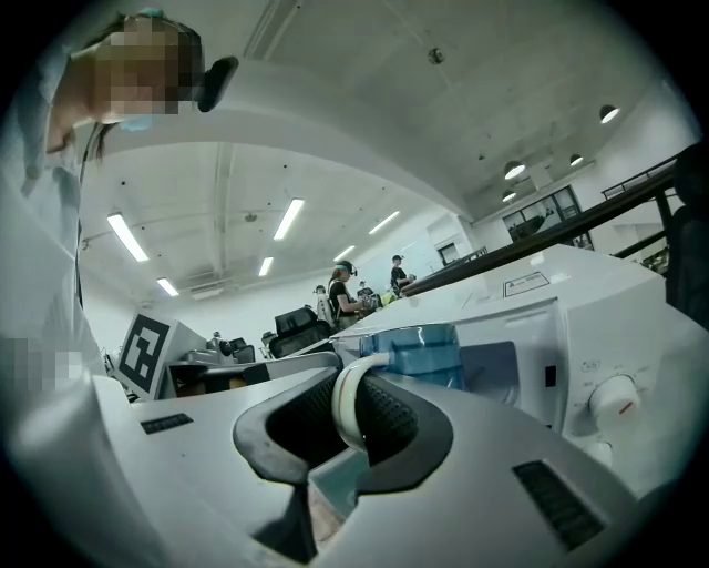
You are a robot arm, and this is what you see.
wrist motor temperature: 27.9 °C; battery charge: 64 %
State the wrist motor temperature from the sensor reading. The wrist motor temperature is 27.9 °C.
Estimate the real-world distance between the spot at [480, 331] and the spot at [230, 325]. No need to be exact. 518 cm
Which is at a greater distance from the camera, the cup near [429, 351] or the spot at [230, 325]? the spot at [230, 325]
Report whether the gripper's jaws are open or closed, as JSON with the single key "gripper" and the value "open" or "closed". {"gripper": "open"}
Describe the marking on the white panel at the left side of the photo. It has a blocky black-and-white square pattern, like a fiducial marker.
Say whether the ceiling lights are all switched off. No, they are lit.
